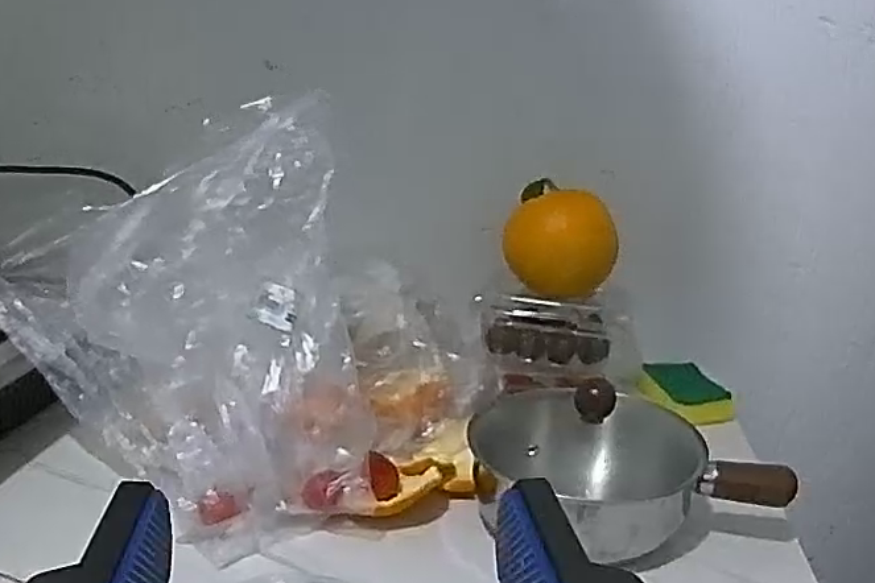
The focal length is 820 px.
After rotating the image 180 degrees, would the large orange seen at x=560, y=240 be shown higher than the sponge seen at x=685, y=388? no
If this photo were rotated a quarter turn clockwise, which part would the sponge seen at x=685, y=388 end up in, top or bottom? bottom
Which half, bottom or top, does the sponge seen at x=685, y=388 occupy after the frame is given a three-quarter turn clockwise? top
